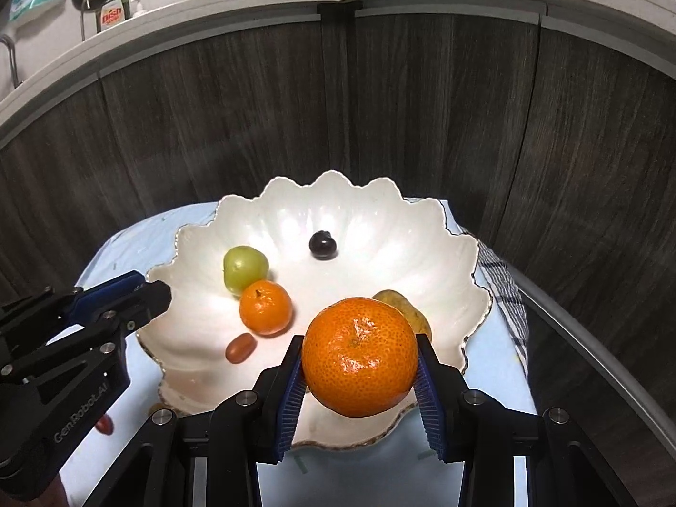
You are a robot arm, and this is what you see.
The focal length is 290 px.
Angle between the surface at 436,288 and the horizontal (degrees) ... 48
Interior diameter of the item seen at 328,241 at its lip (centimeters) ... 27.2
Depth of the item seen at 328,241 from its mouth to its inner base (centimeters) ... 6.0
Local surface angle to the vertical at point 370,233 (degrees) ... 49
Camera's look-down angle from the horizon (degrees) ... 44
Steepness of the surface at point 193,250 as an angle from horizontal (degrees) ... 60
